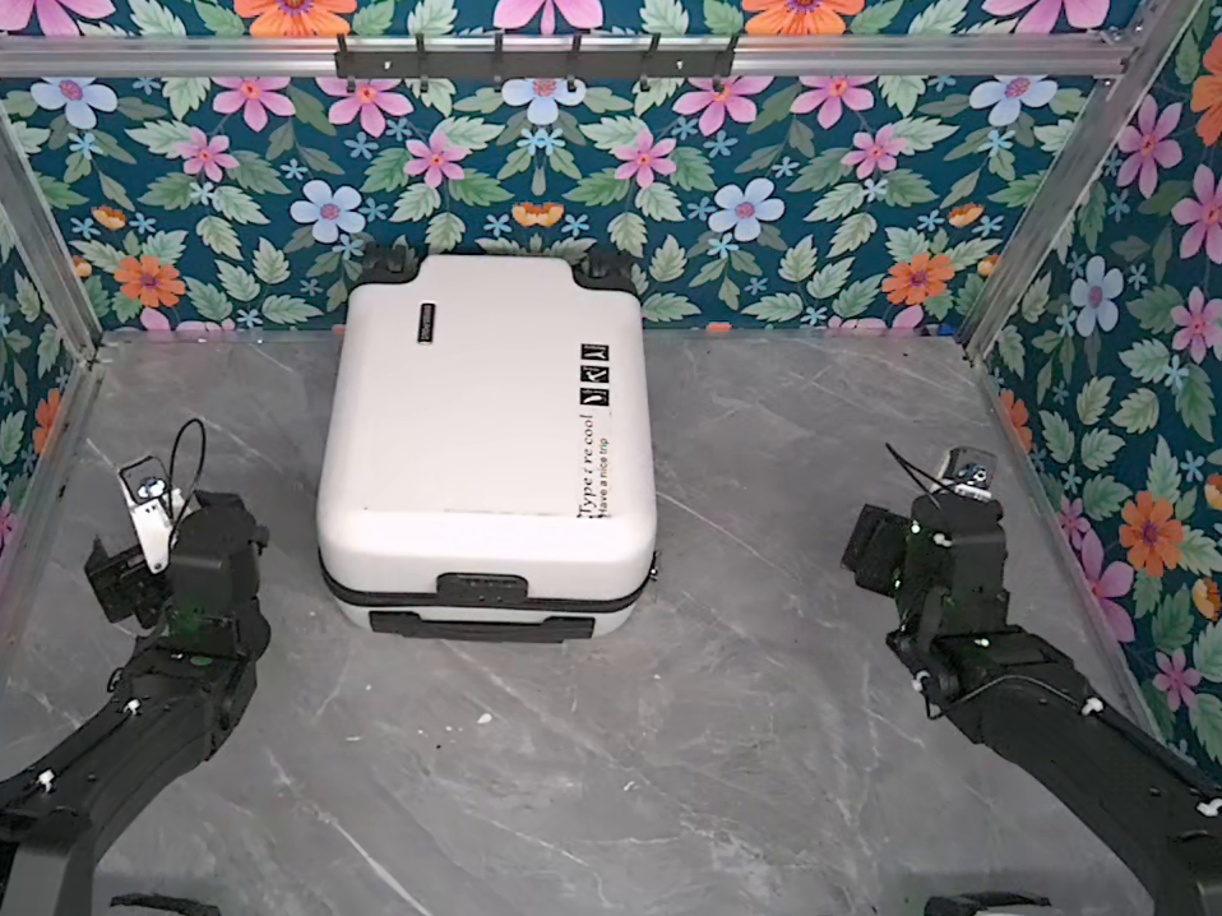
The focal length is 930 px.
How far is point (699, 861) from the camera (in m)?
0.824
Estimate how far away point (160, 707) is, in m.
0.597
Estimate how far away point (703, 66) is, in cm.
93.9
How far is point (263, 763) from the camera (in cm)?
88.3
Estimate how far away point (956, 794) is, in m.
0.850
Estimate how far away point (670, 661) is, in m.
0.939
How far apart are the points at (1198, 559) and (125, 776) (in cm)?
96.2
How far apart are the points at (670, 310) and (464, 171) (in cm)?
34.1
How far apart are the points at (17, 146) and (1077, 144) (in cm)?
116.3
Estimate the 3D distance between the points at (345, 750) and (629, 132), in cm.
71.7
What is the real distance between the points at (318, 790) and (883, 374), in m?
0.839
